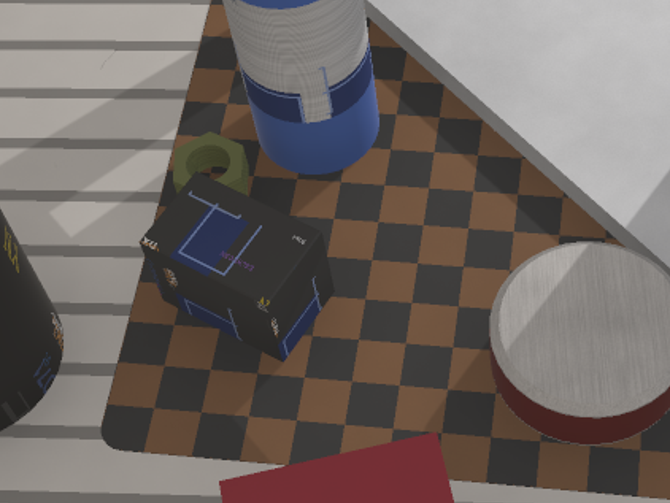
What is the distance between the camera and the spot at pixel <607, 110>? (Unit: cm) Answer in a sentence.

In camera coordinates, the spot at pixel <607, 110> has a depth of 69 centimetres.

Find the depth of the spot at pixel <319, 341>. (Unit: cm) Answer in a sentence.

The camera's distance to the spot at pixel <319, 341> comes out to 65 centimetres.

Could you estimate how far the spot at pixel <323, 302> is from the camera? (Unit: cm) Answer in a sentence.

From the lens, the spot at pixel <323, 302> is about 66 centimetres away.

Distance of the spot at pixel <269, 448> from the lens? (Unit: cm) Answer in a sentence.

The camera's distance to the spot at pixel <269, 448> comes out to 62 centimetres.

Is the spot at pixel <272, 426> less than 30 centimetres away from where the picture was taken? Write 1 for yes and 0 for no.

0

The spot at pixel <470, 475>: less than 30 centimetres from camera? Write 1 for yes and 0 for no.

0

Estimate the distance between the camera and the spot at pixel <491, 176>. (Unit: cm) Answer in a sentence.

The distance between the lens and the spot at pixel <491, 176> is 69 centimetres.

